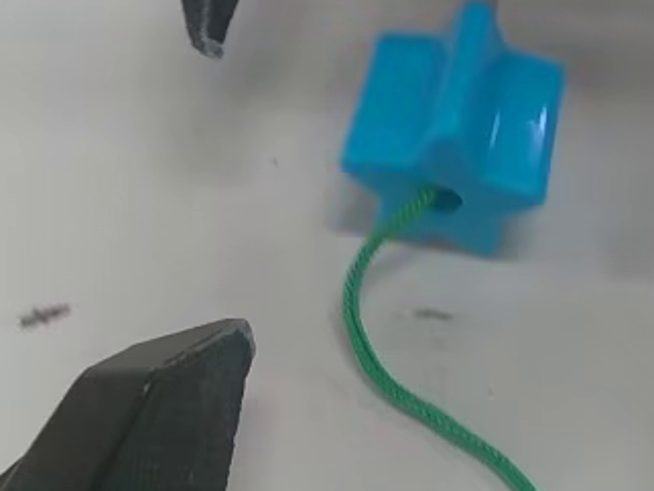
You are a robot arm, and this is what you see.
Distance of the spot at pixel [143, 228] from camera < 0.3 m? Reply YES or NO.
YES
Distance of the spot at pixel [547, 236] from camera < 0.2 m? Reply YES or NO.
YES
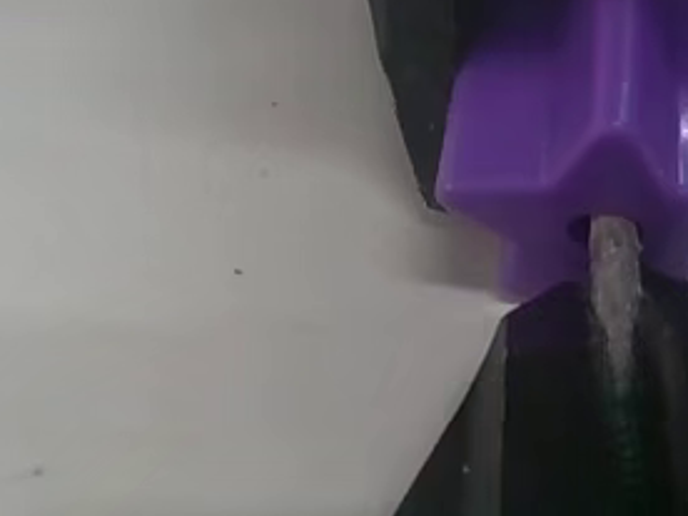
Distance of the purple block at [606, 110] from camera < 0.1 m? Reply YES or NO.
YES
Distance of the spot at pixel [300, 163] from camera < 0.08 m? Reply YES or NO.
NO
